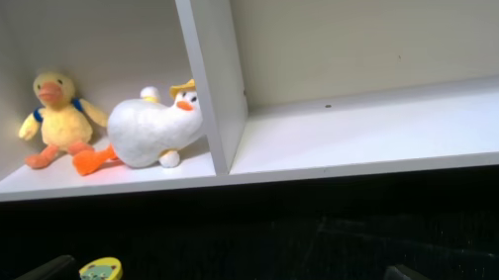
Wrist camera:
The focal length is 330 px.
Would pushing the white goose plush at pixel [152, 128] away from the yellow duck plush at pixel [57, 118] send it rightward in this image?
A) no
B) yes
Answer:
B
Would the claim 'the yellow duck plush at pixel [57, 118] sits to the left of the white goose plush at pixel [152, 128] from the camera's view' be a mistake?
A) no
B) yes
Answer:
A
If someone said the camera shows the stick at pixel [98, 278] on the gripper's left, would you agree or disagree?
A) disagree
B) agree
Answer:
B
